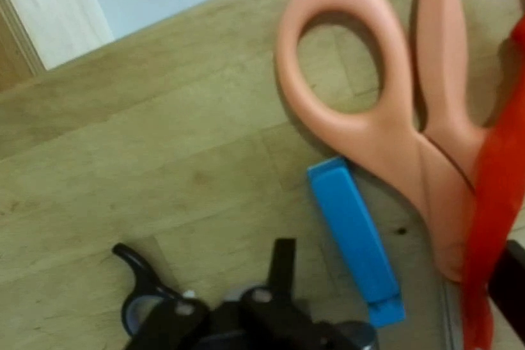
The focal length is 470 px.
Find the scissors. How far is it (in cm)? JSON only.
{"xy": [422, 161], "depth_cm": 15.4}
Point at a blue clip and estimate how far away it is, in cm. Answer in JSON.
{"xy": [354, 231], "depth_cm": 16.3}
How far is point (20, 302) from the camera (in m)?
0.202
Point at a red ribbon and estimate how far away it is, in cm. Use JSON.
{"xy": [510, 148], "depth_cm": 14.5}
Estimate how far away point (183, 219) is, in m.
0.179
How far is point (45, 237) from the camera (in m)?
0.189
